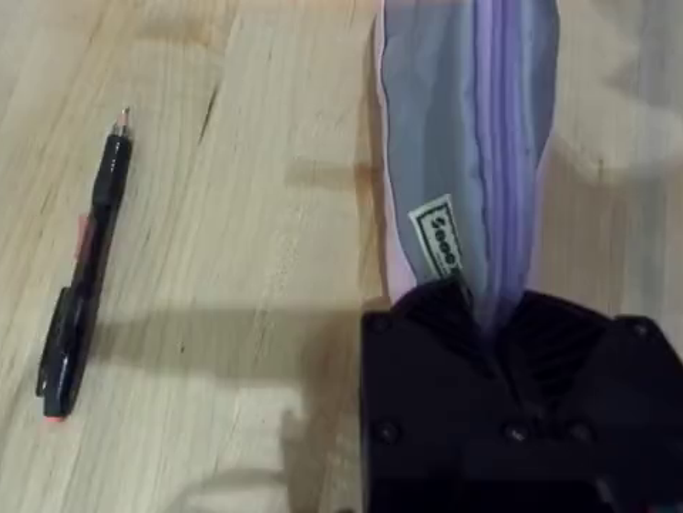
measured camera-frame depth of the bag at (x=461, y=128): 178 mm.
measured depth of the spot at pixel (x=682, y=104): 299 mm.
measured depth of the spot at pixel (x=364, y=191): 263 mm.
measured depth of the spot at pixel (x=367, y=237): 258 mm.
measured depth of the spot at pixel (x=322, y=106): 271 mm.
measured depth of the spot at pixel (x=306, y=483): 228 mm.
